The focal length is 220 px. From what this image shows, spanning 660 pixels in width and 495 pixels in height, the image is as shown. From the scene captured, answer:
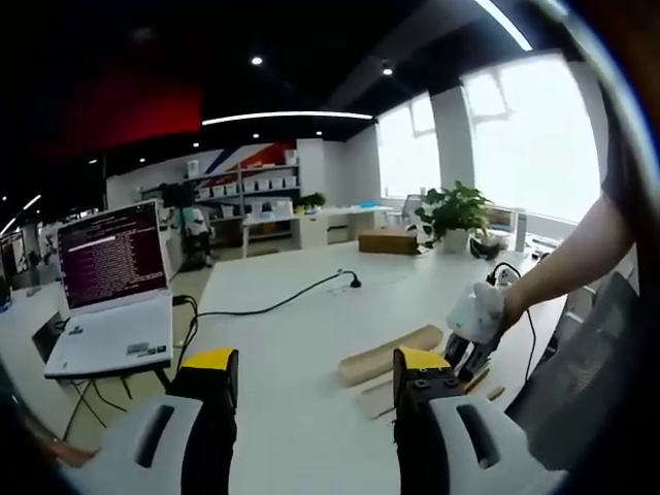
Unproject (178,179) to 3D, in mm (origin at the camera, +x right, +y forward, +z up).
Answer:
(-4212, 5088, 2074)

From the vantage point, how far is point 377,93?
10.710 feet

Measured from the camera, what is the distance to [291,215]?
11.112 ft

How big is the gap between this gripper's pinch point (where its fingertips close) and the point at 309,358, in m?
0.339

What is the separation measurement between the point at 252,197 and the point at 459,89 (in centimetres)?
520.8

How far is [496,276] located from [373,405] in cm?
73.2

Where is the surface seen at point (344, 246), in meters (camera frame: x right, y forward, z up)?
(0.120, 1.259, 0.026)

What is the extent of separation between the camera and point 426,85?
2.573 m

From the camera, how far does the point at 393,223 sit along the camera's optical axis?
315.6cm

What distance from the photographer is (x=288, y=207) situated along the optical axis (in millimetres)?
3542

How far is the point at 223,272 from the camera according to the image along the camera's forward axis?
974 millimetres

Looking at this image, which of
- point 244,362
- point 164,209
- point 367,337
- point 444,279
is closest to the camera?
point 244,362

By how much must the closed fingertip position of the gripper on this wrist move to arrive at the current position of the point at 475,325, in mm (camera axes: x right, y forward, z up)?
(187, 83, -39)

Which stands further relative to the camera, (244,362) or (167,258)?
(167,258)

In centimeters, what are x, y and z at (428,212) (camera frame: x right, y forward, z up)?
(56.1, 106.8, 20.6)

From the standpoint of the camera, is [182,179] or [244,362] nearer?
[244,362]

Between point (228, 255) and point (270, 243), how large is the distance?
39.87 inches

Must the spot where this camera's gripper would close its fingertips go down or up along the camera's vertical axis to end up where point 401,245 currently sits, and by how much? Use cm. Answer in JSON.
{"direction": "up", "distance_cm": 7.8}

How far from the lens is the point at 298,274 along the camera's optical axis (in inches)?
35.00

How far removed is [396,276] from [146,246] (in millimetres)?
814

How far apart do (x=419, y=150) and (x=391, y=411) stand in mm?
4075

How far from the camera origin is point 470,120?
6.921 ft

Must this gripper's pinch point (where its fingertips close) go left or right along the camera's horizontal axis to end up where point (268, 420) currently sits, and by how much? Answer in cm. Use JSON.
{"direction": "left", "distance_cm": 8.6}

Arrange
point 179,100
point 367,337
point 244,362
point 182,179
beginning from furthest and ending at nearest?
1. point 182,179
2. point 179,100
3. point 367,337
4. point 244,362

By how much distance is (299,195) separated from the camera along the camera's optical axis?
18.793 ft

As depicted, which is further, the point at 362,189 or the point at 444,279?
the point at 362,189

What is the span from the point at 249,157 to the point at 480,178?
554.8 cm
